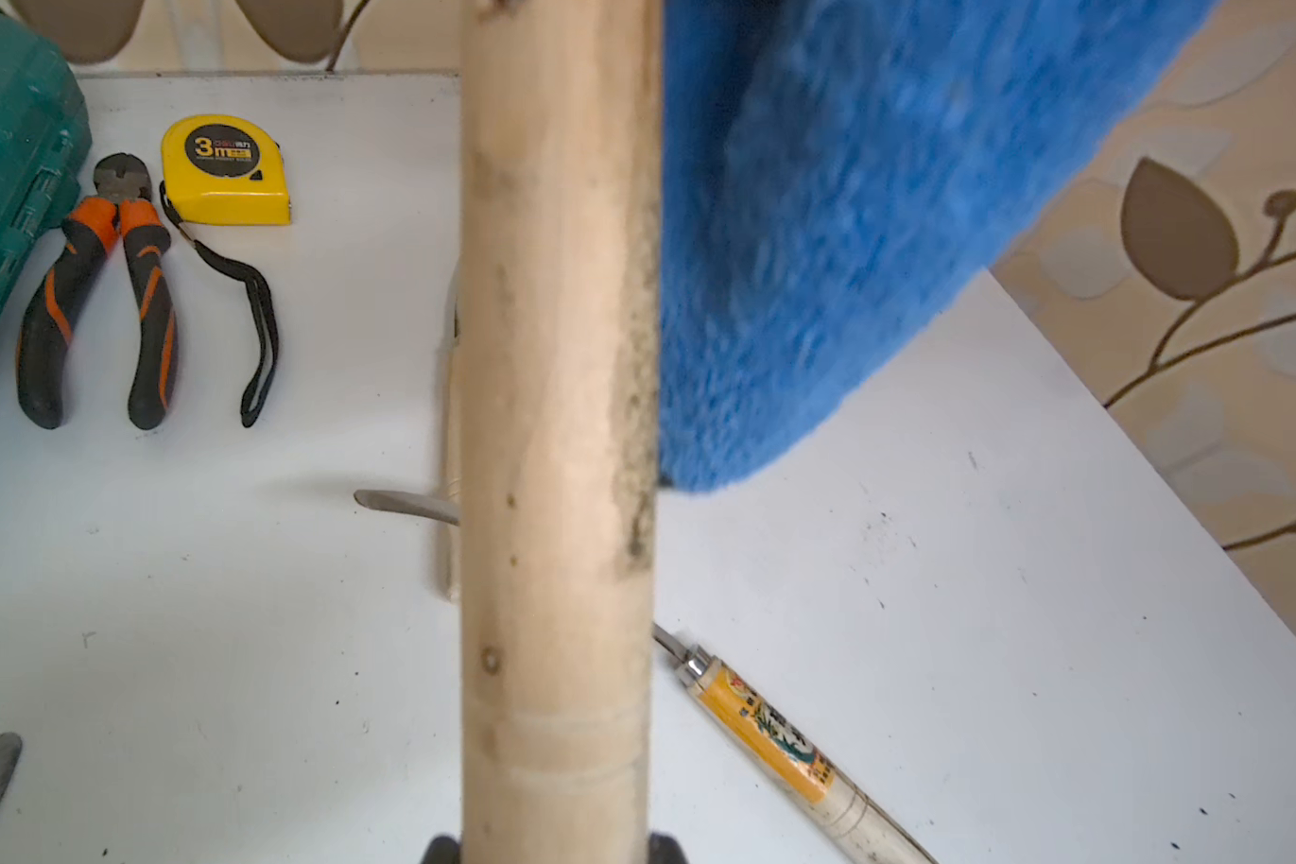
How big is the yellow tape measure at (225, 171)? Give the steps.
True span: about 5.5 cm
Edges: (225, 115), (225, 224)
Span in the image = 224 - 115 = 109 px
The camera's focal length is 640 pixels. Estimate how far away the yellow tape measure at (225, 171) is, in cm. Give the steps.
Depth = focal length * true span / span in the image = 640 * 5.5 / 109 = 32.3 cm
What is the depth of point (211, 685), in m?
0.242
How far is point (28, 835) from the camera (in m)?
0.209
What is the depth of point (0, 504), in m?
0.249
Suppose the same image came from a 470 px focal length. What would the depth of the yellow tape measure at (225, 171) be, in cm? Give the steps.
Depth = focal length * true span / span in the image = 470 * 5.5 / 109 = 23.7 cm
